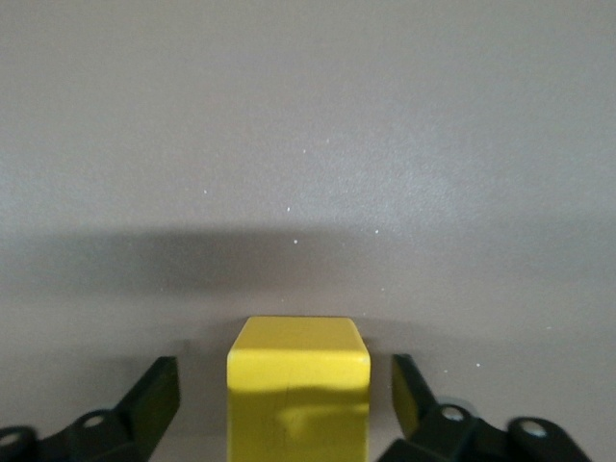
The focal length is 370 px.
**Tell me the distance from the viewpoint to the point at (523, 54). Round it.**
18 cm

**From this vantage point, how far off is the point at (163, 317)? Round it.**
17 cm

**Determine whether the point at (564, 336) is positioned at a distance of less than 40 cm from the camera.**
Yep

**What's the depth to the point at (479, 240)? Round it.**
18 cm

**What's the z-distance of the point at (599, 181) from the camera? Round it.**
18 cm

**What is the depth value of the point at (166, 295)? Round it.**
17 cm

